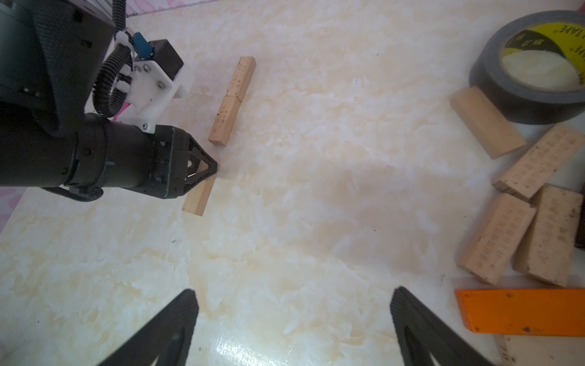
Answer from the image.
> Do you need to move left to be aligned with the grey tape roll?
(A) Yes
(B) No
B
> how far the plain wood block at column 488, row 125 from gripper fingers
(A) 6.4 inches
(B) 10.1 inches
B
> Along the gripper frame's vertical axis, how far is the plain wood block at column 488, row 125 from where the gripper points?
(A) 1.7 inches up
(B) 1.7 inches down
A
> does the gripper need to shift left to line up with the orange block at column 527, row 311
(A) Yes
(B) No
B
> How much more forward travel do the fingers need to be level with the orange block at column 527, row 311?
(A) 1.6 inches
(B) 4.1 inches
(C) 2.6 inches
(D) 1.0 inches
A
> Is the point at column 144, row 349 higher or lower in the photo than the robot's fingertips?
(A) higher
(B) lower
B
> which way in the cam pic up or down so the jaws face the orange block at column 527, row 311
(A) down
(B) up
A
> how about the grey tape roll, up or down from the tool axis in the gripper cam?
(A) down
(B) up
B
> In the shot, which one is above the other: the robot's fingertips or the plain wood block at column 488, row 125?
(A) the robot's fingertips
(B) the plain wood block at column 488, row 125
B
